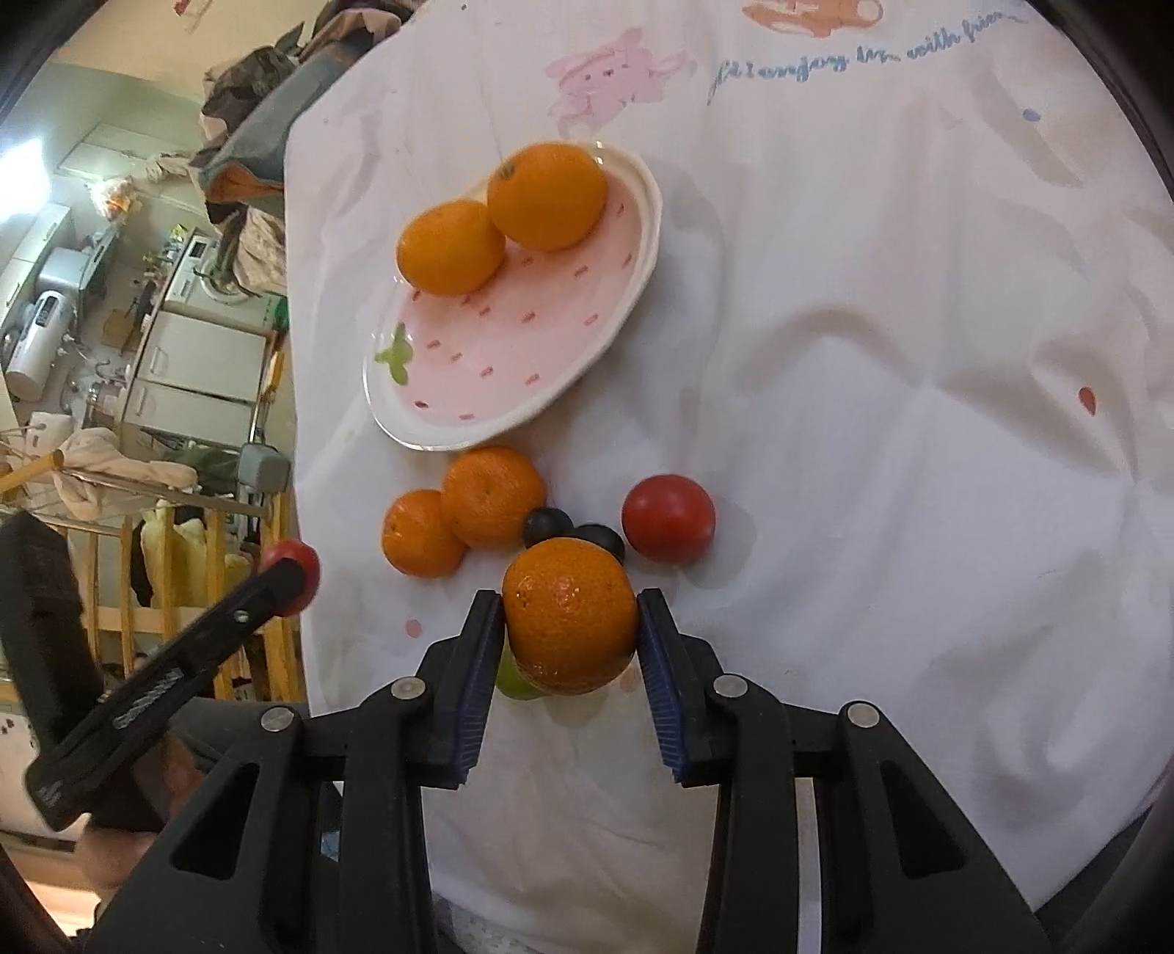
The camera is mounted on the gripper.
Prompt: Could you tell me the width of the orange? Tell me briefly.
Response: 3.2 centimetres

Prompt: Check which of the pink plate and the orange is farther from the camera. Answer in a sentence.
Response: It's the pink plate.

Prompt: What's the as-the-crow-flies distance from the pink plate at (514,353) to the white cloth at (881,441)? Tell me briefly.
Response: Roughly 17.4 centimetres.

